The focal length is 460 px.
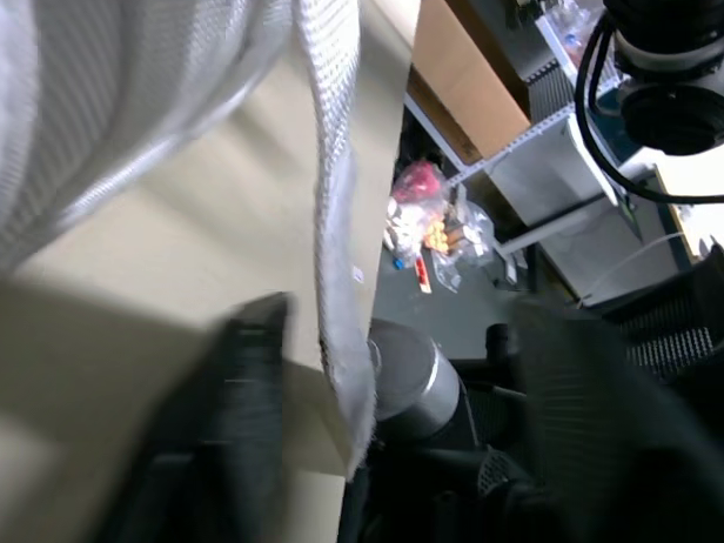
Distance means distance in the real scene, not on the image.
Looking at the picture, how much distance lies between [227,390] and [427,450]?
0.918 ft

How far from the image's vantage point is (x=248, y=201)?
0.126 meters

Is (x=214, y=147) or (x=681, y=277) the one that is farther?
(x=681, y=277)

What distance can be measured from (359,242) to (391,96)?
10.7 centimetres

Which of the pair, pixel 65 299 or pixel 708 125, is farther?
pixel 708 125

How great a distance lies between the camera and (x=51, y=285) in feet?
0.255

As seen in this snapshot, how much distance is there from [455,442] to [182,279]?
0.921ft

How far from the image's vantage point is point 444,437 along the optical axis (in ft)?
1.085

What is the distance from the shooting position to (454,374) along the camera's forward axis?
365 millimetres

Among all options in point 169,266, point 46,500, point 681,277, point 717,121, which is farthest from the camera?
point 681,277

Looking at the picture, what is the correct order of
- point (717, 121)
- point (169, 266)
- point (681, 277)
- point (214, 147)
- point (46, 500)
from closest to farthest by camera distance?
point (46, 500)
point (169, 266)
point (214, 147)
point (717, 121)
point (681, 277)

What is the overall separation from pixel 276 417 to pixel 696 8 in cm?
25.8

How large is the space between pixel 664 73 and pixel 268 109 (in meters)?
0.219

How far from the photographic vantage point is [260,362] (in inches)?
3.34

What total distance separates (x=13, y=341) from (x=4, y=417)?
1.2 cm

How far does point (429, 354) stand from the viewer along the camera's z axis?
35.2cm

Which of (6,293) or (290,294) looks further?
(290,294)

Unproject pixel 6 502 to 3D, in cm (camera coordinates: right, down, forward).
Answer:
(-5.0, 3.2, 6.3)

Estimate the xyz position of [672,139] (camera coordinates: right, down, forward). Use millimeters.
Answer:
(185, -79, 273)

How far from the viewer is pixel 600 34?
256mm

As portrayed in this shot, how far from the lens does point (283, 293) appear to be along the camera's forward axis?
0.382 ft

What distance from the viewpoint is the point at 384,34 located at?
256 mm

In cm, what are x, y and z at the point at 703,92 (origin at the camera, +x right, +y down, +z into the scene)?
(18.3, -9.6, 24.5)
